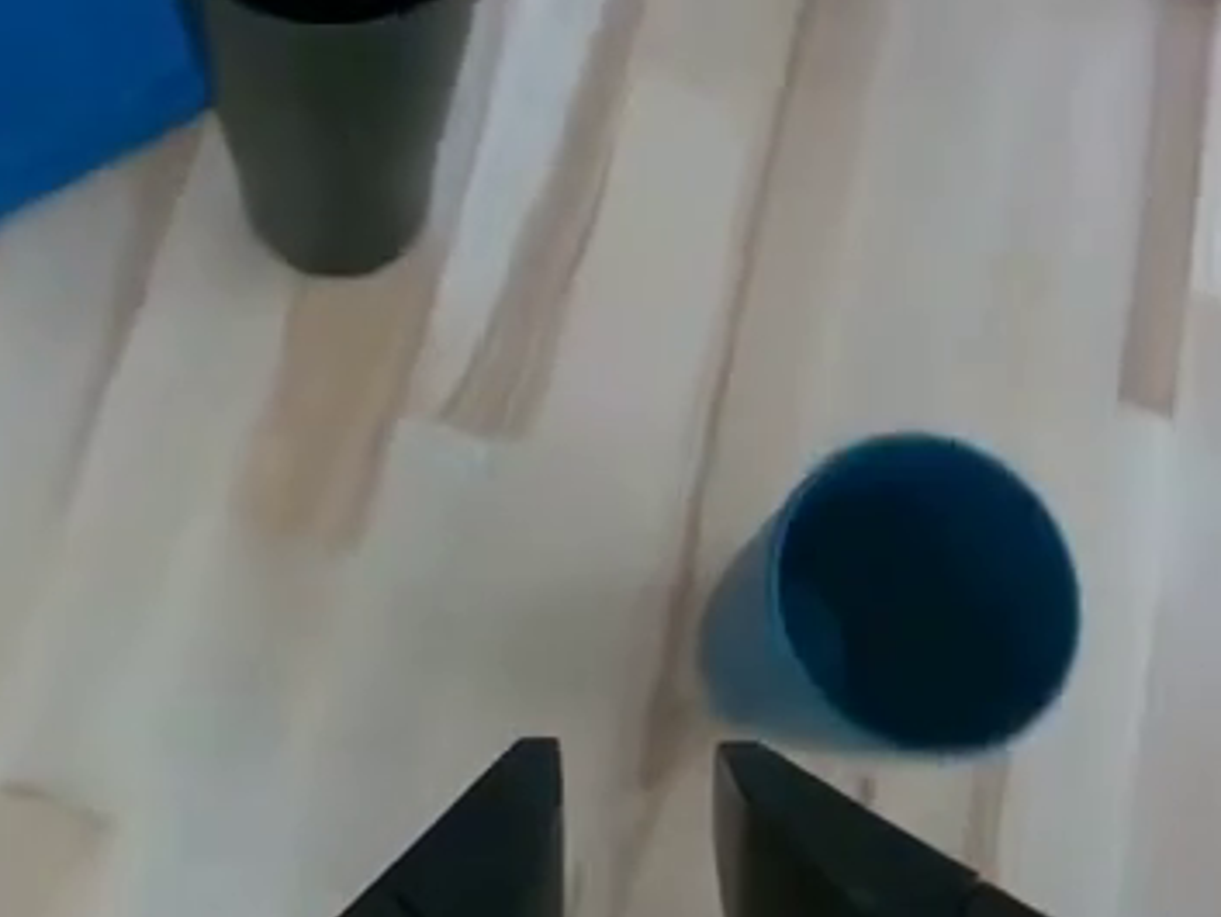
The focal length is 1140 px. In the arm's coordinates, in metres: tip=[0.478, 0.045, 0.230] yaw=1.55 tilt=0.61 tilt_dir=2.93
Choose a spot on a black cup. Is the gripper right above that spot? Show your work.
Black cup: pixel (337, 46)
Where the gripper would land: (487, 846)
Error right in the picture ≈ -0.044 m
Error up in the picture ≈ 0.164 m
Picture right, in the arm's axes = (cos(yaw), sin(yaw)) = (cos(1.55), sin(1.55)) = (0.021, 1.000)
Picture up, in the arm's axes = (-sin(yaw), cos(yaw)) = (-1.000, 0.021)
Move = error right * picture right + error up * picture up = -0.044 * (0.021, 1.000) + 0.164 * (-1.000, 0.021) = (-0.165, -0.041) m
New position = tip + move = (0.478, 0.045) + (-0.165, -0.041) = (0.313, 0.004) m
Length of the move = sqrt((-0.165)^2 + (-0.041)^2) = 0.170 m
Lined up (within 0.02 m)? 0.170 >= 0.02, so no
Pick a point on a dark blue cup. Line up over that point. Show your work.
Dark blue cup: pixel (890, 617)
Where the gripper would land: (487, 846)
Error right in the picture ≈ 0.120 m
Error up in the picture ≈ 0.068 m
Picture right, in the arm's axes = (cos(yaw), sin(yaw)) = (cos(1.55), sin(1.55)) = (0.021, 1.000)
Picture up, in the arm's axes = (-sin(yaw), cos(yaw)) = (-1.000, 0.021)
Move = error right * picture right + error up * picture up = 0.120 * (0.021, 1.000) + 0.068 * (-1.000, 0.021) = (-0.065, 0.121) m
New position = tip + move = (0.478, 0.045) + (-0.065, 0.121) = (0.413, 0.166) m
Length of the move = sqrt((-0.065)^2 + 0.121^2) = 0.137 m
Lined up already (within 0.02 m)? 0.137 >= 0.02, so no
